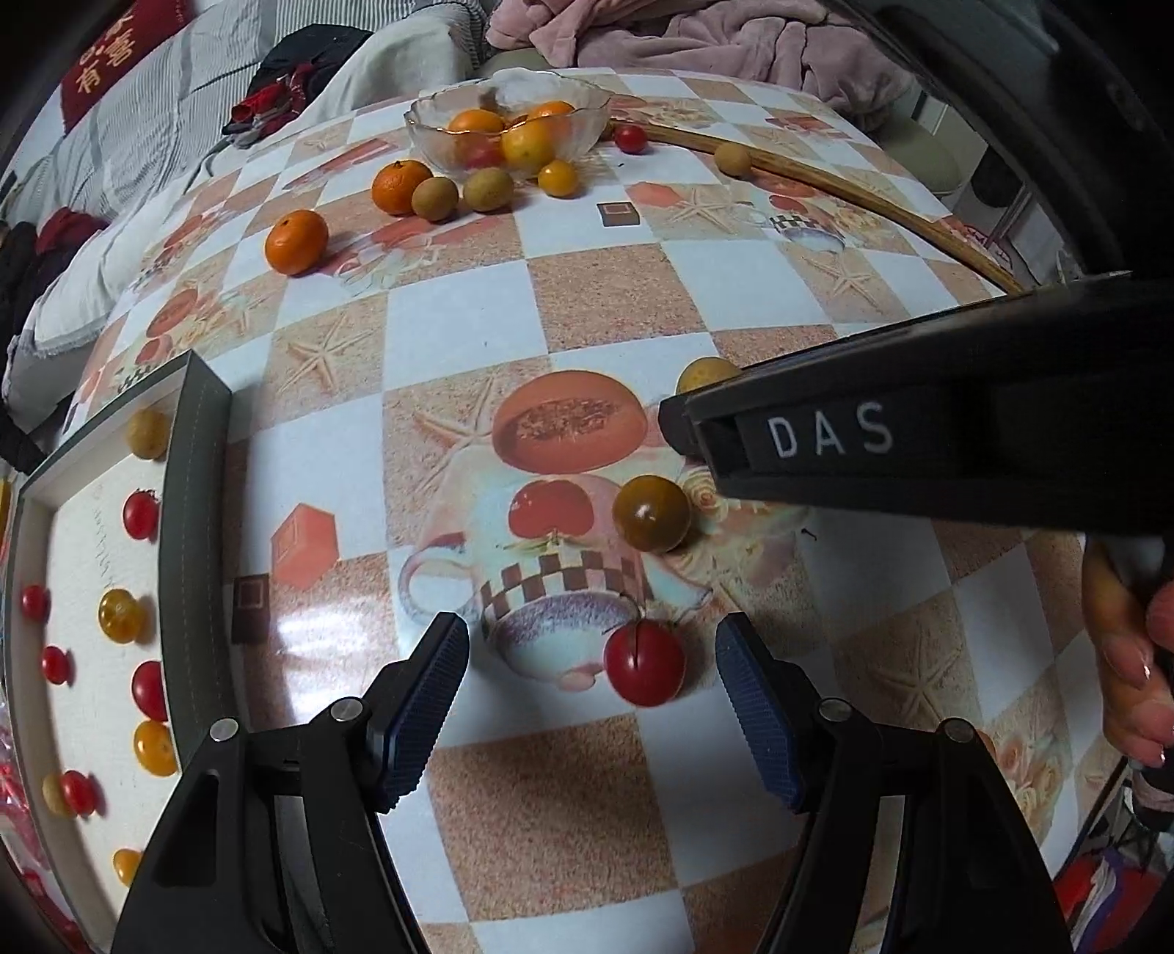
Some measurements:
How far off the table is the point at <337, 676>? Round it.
About 0.00 m.
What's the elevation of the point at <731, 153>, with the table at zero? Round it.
About 0.02 m.
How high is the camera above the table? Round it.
About 0.13 m.
